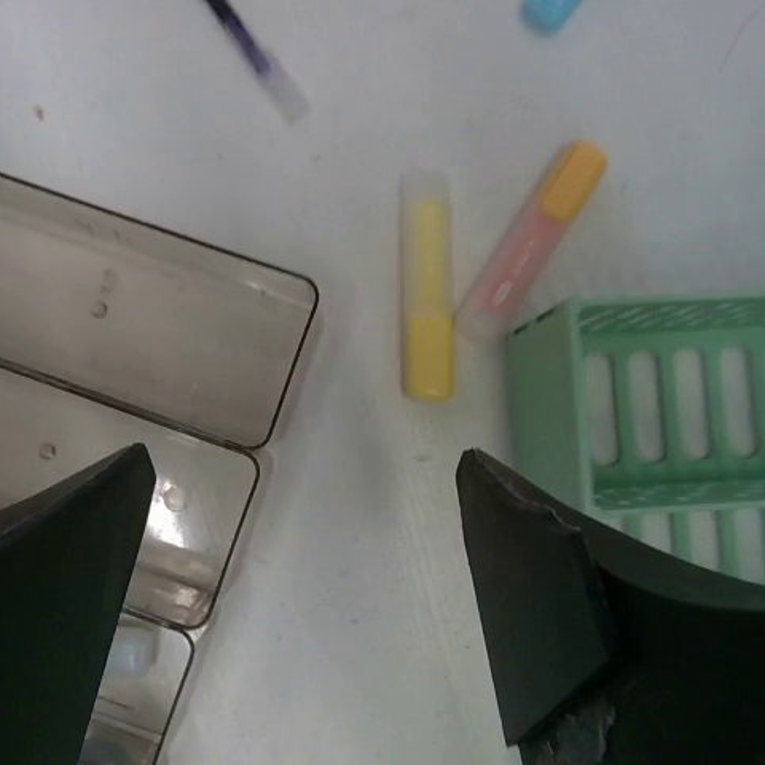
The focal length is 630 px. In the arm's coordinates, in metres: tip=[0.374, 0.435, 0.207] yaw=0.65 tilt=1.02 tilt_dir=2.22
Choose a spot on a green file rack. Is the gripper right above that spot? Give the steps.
Green file rack: pixel (697, 413)
Going straight down, the gripper lands at: (315, 467)
Gap right in the image ≈ 0.198 m
Gap up in the image ≈ 0.029 m
Image right, in the arm's axes = (cos(yaw), sin(yaw)) = (cos(0.65), sin(0.65)) = (0.796, 0.605)
Image up, in the arm's axes = (-sin(yaw), cos(yaw)) = (-0.605, 0.796)
Move = gap right × image right + gap up × image up = 0.198 × (0.796, 0.605) + 0.029 × (-0.605, 0.796) = (0.140, 0.143) m
New position = tip + move = (0.374, 0.435) + (0.140, 0.143) = (0.514, 0.578) m
Distance to move = √(0.140² + 0.143²) = 0.200 m
Lined up (within 0.02 m)? 0.200 ≥ 0.02, so no
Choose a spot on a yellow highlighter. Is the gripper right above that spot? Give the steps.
Yellow highlighter: pixel (426, 311)
Going straight down, the gripper lands at: (315, 467)
Gap right in the image ≈ 0.056 m
Gap up in the image ≈ 0.079 m
Image right, in the arm's axes = (cos(yaw), sin(yaw)) = (cos(0.65), sin(0.65)) = (0.796, 0.605)
Image up, in the arm's axes = (-sin(yaw), cos(yaw)) = (-0.605, 0.796)
Move = gap right × image right + gap up × image up = 0.056 × (0.796, 0.605) + 0.079 × (-0.605, 0.796) = (-0.003, 0.097) m
New position = tip + move = (0.374, 0.435) + (-0.003, 0.097) = (0.371, 0.532) m
Distance to move = √((-0.003)² + 0.097²) = 0.097 m
Lined up (within 0.02 m)? 0.097 ≥ 0.02, so no
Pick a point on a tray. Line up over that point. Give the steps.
Tray: pixel (75, 351)
Going straight down, the gripper lands at: (315, 467)
Gap right in the image ≈ -0.127 m
Gap up in the image ≈ 0.060 m
Image right, in the arm's axes = (cos(yaw), sin(yaw)) = (cos(0.65), sin(0.65)) = (0.796, 0.605)
Image up, in the arm's axes = (-sin(yaw), cos(yaw)) = (-0.605, 0.796)
Move = gap right × image right + gap up × image up = -0.127 × (0.796, 0.605) + 0.060 × (-0.605, 0.796) = (-0.137, -0.029) m
New position = tip + move = (0.374, 0.435) + (-0.137, -0.029) = (0.237, 0.406) m
Distance to move = √((-0.137)² + (-0.029)²) = 0.140 m
Lined up to begin with (within 0.02 m)? 0.140 ≥ 0.02, so no
